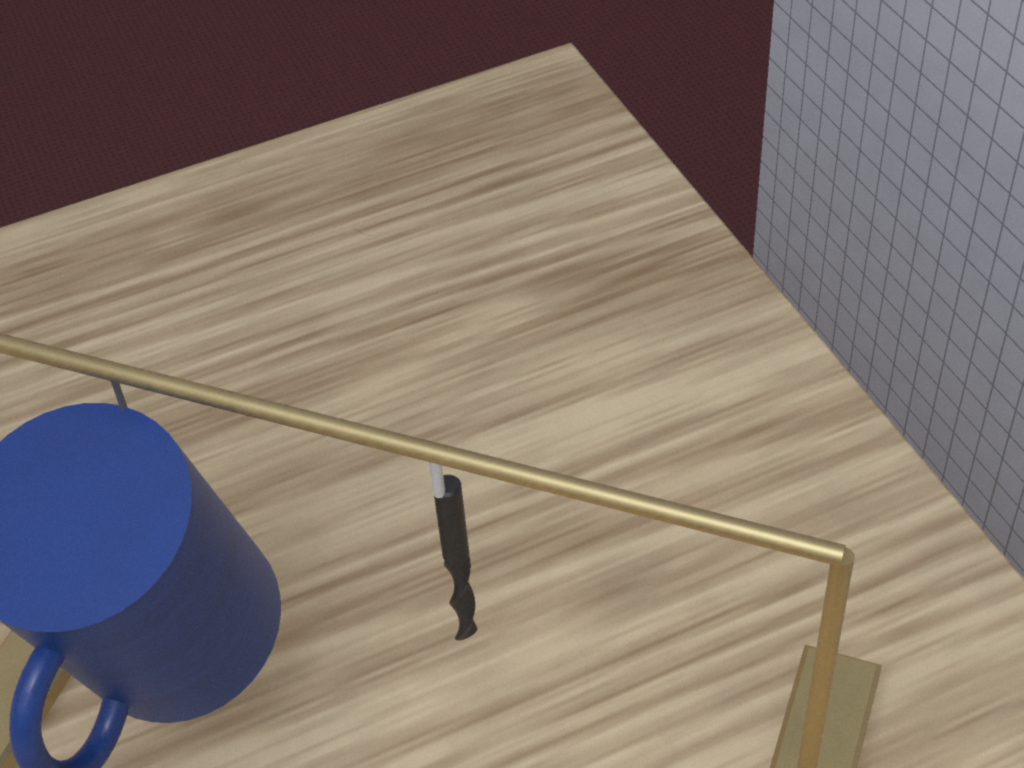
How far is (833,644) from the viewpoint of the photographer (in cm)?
47.2

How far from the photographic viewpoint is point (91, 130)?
94.17 inches

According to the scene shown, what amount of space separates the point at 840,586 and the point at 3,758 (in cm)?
33.5

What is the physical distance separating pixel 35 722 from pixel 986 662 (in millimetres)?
356

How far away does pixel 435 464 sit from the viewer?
0.48 m

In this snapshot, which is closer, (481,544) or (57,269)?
(481,544)

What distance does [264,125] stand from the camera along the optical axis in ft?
7.80

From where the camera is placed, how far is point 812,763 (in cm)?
52.5

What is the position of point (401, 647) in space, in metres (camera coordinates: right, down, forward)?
(-0.044, 0.106, 0.644)

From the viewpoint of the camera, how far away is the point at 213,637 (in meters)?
0.54

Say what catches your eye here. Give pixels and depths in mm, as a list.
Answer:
- mug [124, 578]: 490 mm

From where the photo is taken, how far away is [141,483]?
1.656 ft

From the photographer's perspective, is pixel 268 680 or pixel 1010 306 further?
pixel 1010 306

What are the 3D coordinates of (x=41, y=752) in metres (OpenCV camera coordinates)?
(-0.149, 0.117, 0.509)

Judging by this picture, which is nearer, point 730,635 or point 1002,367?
point 730,635

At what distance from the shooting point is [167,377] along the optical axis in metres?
0.50

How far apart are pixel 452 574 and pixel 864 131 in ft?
1.65

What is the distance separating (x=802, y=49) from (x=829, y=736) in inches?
19.52
